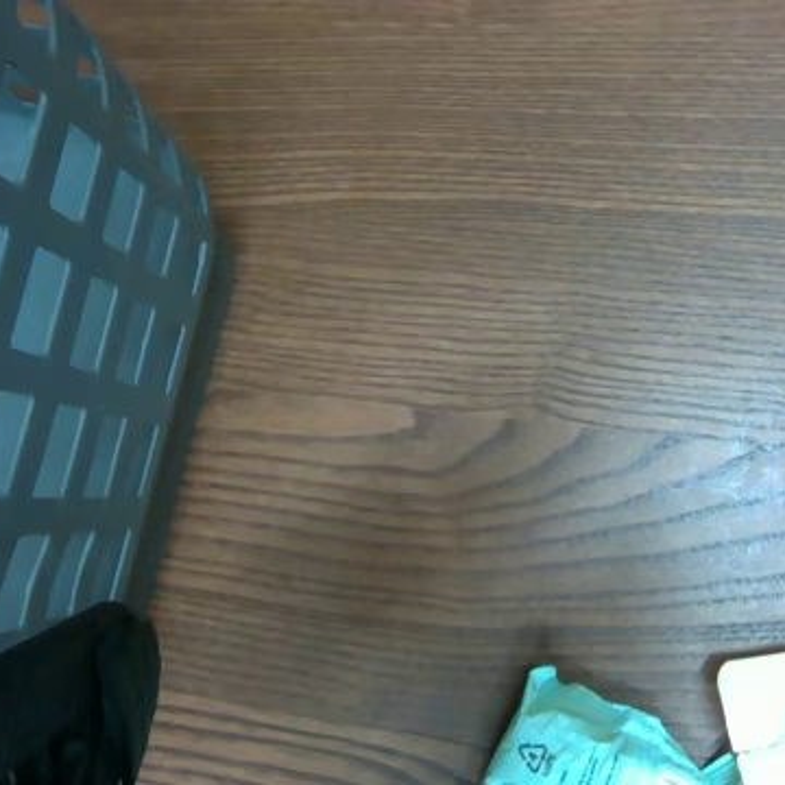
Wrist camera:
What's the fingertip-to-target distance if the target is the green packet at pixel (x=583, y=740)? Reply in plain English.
About 0.162 metres from the green packet at pixel (x=583, y=740).

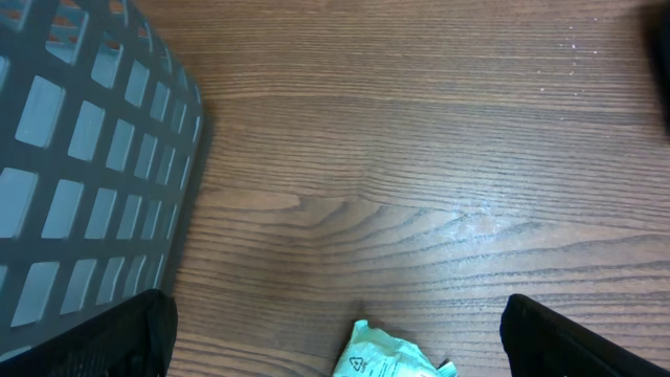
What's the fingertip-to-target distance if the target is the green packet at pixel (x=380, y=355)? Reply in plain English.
About 0.162 metres from the green packet at pixel (x=380, y=355).

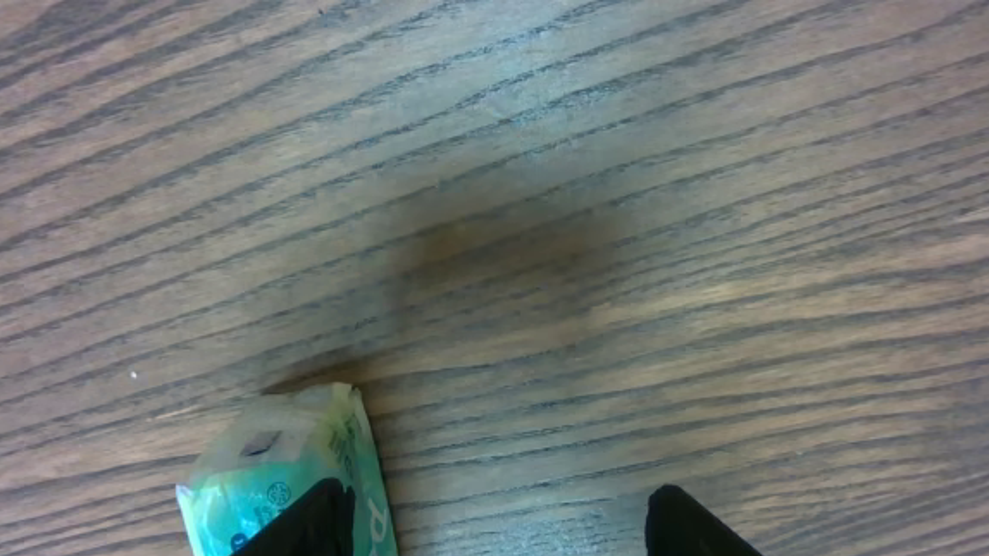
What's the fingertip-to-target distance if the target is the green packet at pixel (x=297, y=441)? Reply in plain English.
About 0.046 metres from the green packet at pixel (x=297, y=441).

